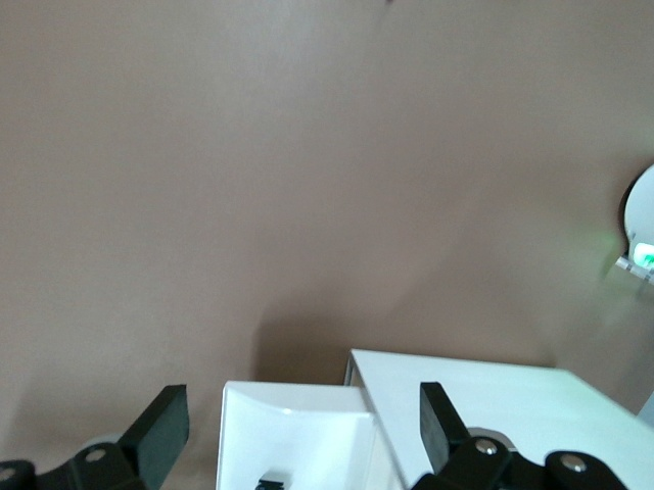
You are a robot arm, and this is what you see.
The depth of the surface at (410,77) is 498 mm.
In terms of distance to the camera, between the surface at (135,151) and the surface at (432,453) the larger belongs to the surface at (135,151).
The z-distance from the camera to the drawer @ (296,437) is 494 mm.
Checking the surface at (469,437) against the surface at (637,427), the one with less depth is the surface at (469,437).
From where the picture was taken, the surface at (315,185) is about 512 mm away.
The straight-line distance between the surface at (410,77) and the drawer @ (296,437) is 477 mm.
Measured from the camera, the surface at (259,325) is 543 mm away.
